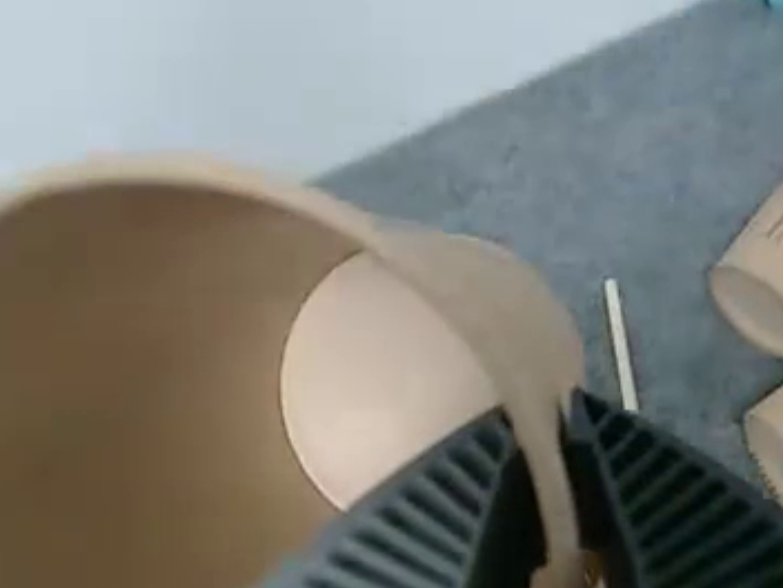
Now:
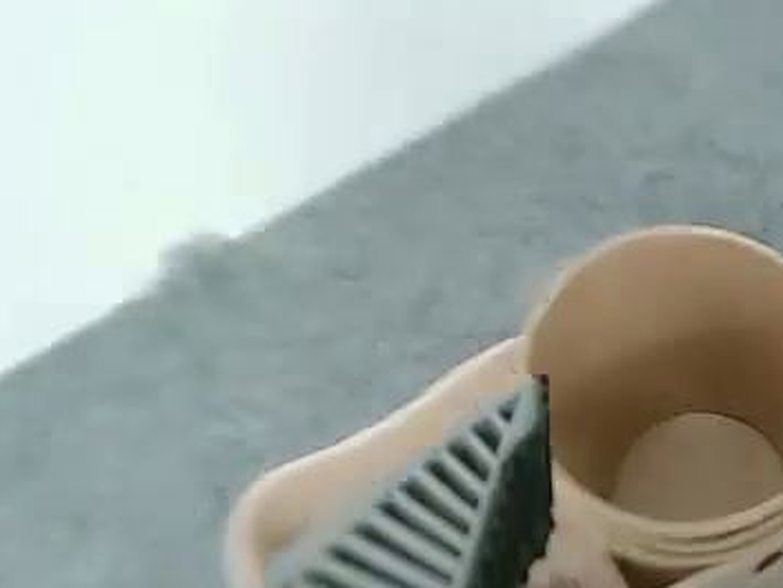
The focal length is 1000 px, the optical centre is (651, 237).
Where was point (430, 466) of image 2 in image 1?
on the gripper
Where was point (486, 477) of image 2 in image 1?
on the gripper
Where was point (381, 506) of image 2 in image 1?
on the gripper
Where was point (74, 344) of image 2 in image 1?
out of view
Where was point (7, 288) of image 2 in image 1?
out of view
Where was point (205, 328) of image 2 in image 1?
out of view
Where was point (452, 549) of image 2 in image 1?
on the gripper
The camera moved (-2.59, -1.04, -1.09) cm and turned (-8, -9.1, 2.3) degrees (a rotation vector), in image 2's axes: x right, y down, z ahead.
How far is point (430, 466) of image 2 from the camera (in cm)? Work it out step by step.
Match in image 1: it moves with the camera, so can't triangulate
Estimated depth ≈ 10.7 cm
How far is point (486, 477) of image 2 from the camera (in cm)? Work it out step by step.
Match in image 1: it moves with the camera, so can't triangulate
Estimated depth ≈ 10.6 cm
